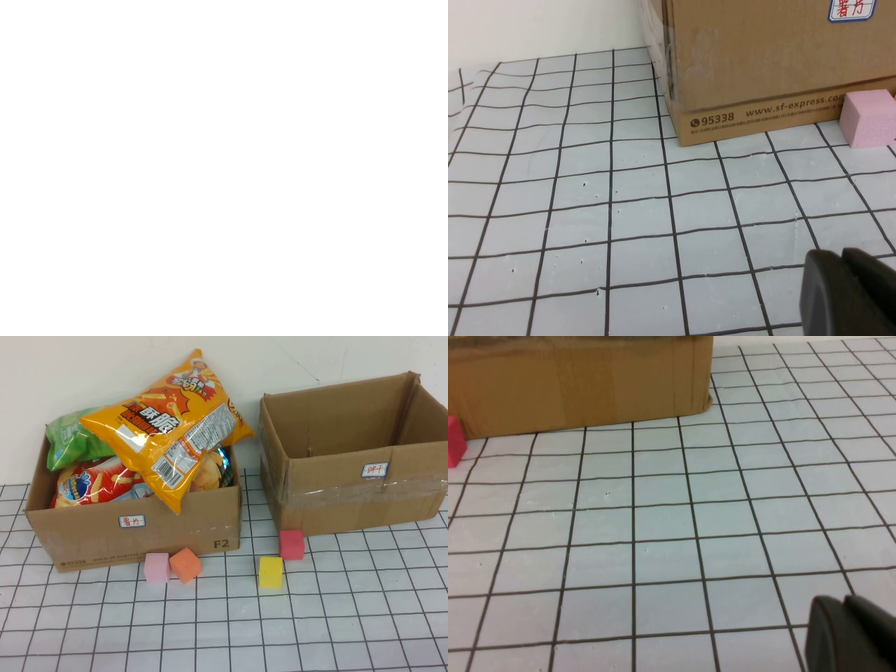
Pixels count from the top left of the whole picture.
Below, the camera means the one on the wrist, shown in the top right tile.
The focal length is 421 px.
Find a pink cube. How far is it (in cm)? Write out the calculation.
Pixel: (870, 118)
Edges: (866, 89), (869, 146)
Size in the image = √((869 − 866)² + (146 − 89)²) = 57 px
Physical size ≈ 5.0 cm
Depth = focal length × physical size ÷ size in the image = 421 × 5.0 ÷ 57 = 36.9 cm
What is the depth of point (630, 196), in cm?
36.0
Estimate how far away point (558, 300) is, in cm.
29.2
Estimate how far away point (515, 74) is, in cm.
53.9
